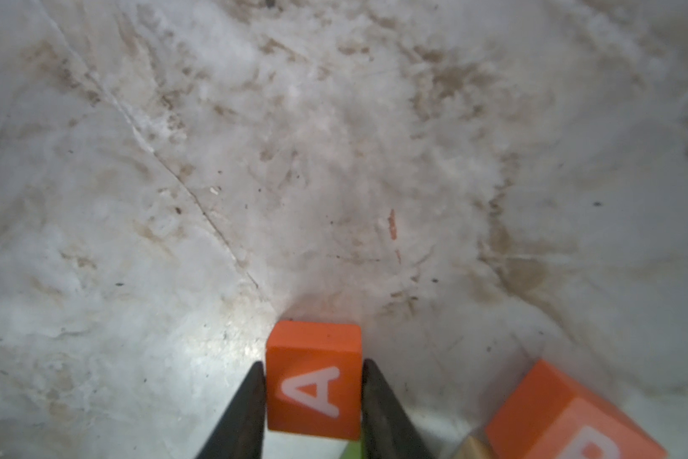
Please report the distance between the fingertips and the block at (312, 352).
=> My estimate: 16 mm.
